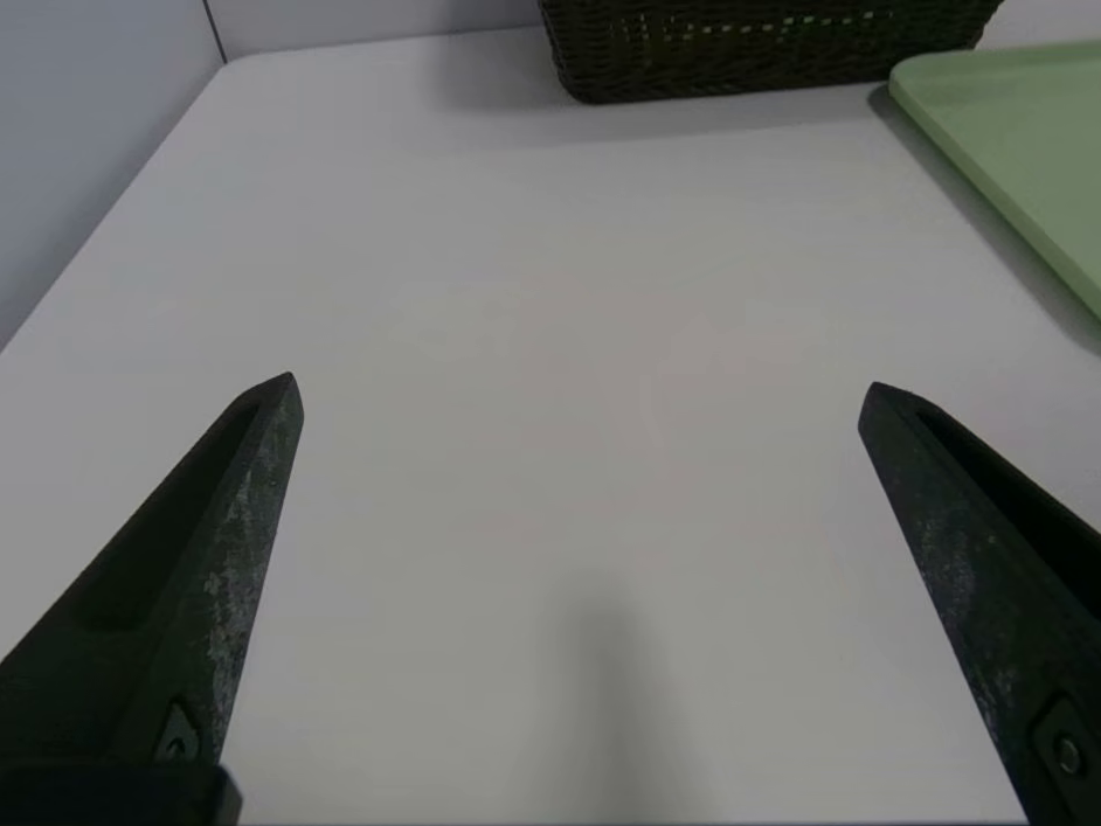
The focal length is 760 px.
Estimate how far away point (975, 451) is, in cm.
10.0
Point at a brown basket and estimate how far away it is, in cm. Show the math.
Position in the image: (638, 48)
Endpoints: (553, 51), (930, 51)
Size in the image = 930 - 553 = 377 px
Physical size ≈ 21.2 cm
Distance from the camera = focal length · physical size / size in the image = 760 · 21.2 / 377 = 42.7 cm
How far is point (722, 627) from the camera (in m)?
0.195
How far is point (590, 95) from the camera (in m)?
0.440
